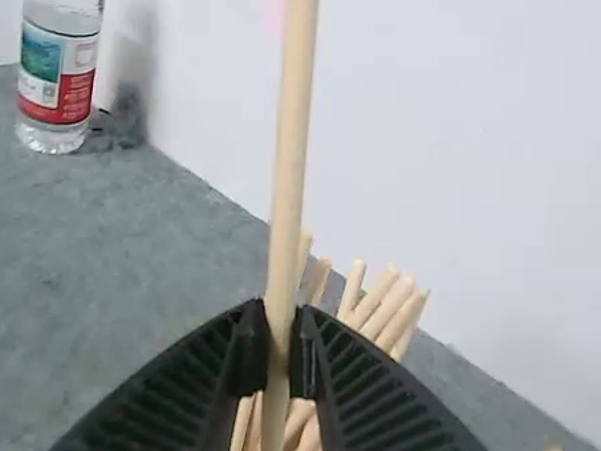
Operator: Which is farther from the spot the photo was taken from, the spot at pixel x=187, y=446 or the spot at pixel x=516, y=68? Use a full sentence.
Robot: In terms of distance to the camera, between the spot at pixel x=187, y=446 and the spot at pixel x=516, y=68 the larger belongs to the spot at pixel x=516, y=68.
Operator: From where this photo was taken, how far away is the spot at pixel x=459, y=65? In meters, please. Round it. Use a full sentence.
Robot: Relative to the camera, the spot at pixel x=459, y=65 sits at a depth of 0.40 metres.
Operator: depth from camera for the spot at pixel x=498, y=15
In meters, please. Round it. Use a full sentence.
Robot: The camera is separated from the spot at pixel x=498, y=15 by 0.37 metres.
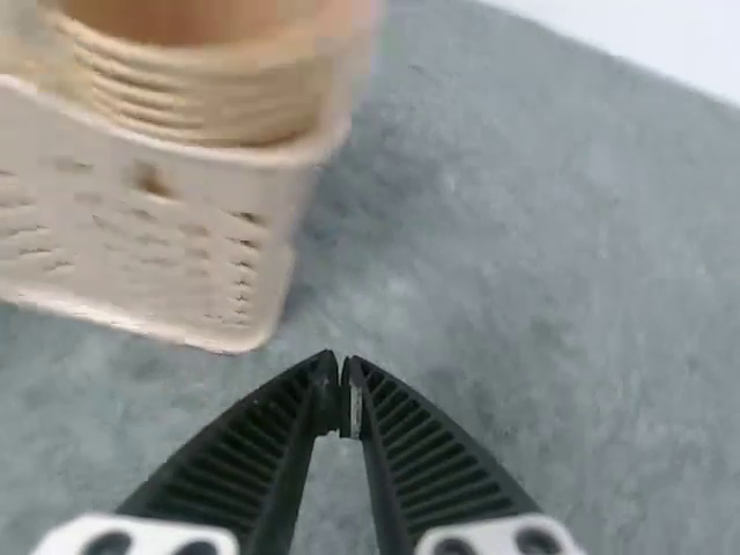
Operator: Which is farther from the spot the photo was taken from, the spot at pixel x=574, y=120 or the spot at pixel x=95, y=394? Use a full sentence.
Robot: In terms of distance to the camera, between the spot at pixel x=574, y=120 and the spot at pixel x=95, y=394 the larger belongs to the spot at pixel x=574, y=120.
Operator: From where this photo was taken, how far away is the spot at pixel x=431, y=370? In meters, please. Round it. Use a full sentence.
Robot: Relative to the camera, the spot at pixel x=431, y=370 sits at a depth of 0.28 metres.
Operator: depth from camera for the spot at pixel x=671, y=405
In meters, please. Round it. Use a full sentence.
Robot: The camera is separated from the spot at pixel x=671, y=405 by 0.30 metres.
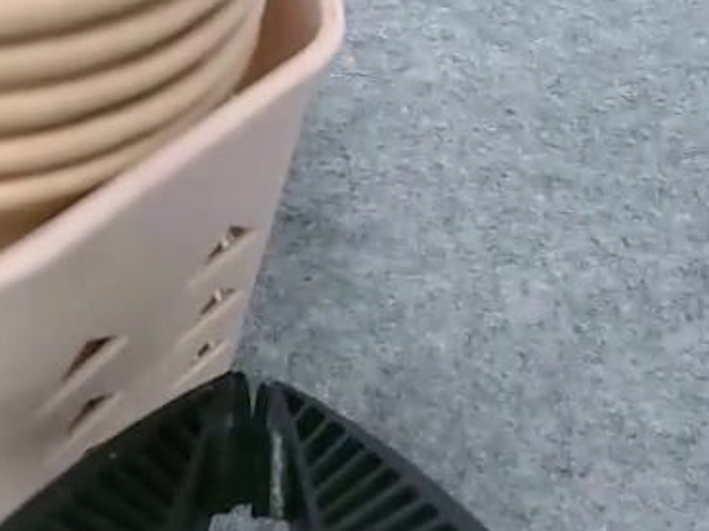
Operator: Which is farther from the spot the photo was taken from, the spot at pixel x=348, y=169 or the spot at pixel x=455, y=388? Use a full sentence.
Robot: In terms of distance to the camera, between the spot at pixel x=348, y=169 and the spot at pixel x=455, y=388 the larger belongs to the spot at pixel x=348, y=169.
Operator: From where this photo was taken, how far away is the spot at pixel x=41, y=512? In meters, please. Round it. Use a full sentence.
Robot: Relative to the camera, the spot at pixel x=41, y=512 sits at a depth of 0.09 metres.
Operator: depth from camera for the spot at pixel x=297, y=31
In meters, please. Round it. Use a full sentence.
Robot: The camera is separated from the spot at pixel x=297, y=31 by 0.11 metres.
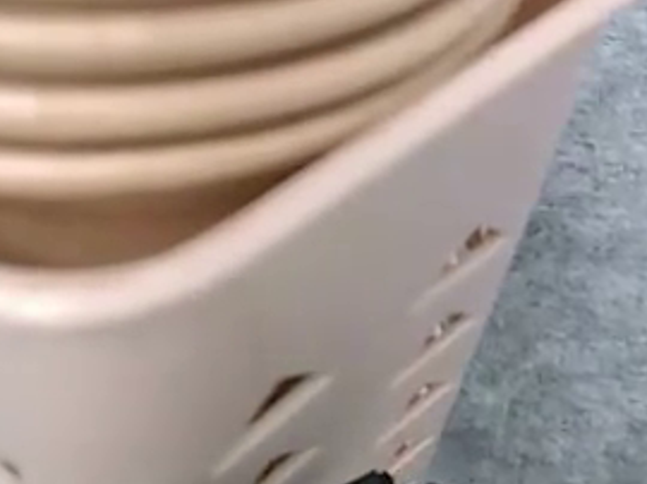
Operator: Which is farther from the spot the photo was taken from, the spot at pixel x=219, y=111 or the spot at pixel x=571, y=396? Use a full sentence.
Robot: In terms of distance to the camera, between the spot at pixel x=219, y=111 and the spot at pixel x=571, y=396 the larger belongs to the spot at pixel x=571, y=396.
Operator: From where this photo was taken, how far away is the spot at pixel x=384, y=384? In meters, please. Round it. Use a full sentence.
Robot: Relative to the camera, the spot at pixel x=384, y=384 sits at a depth of 0.13 metres.
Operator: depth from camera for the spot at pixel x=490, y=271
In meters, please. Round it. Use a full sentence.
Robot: The camera is separated from the spot at pixel x=490, y=271 by 0.12 metres.
